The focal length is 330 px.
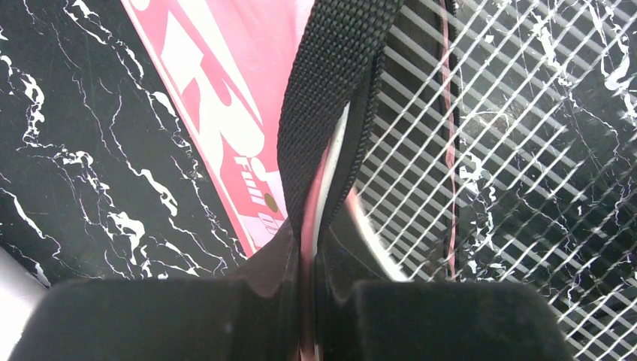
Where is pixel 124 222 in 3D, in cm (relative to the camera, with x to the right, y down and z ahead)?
(-18.7, 3.9, 32.2)

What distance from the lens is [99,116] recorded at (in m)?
0.30

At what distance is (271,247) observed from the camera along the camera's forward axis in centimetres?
10.2

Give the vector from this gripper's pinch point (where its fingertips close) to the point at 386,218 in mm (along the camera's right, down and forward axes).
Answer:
(69, 14, 146)

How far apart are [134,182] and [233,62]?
0.15 metres

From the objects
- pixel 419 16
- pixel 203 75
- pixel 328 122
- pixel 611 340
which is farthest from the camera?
pixel 611 340

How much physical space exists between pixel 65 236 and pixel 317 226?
341 mm

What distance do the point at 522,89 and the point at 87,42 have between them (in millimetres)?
366

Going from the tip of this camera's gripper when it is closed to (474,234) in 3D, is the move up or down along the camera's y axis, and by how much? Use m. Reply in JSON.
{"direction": "down", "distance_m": 0.028}

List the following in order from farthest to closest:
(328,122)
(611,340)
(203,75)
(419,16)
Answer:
(611,340) > (203,75) > (419,16) > (328,122)

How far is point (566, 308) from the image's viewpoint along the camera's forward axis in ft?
0.99

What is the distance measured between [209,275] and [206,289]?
320 mm

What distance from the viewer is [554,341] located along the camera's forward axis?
0.03m

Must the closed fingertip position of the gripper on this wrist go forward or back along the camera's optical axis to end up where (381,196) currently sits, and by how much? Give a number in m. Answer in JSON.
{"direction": "forward", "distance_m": 0.141}

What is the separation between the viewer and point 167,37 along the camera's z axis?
27.0 cm

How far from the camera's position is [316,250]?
102 mm

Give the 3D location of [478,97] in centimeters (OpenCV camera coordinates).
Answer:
(13.5, -7.0, 26.2)

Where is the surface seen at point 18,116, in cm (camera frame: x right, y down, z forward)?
(-27.7, -6.3, 30.3)

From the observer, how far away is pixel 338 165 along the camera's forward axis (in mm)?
101

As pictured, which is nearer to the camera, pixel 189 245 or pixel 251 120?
pixel 251 120

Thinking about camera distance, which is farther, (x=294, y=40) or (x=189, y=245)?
(x=189, y=245)

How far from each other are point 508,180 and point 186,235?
29.8 centimetres

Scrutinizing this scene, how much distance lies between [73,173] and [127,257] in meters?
0.10

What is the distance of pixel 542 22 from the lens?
0.24 m

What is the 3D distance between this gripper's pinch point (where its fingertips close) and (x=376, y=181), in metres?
0.15

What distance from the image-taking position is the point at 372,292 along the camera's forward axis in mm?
33

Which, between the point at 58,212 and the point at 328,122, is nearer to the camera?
the point at 328,122
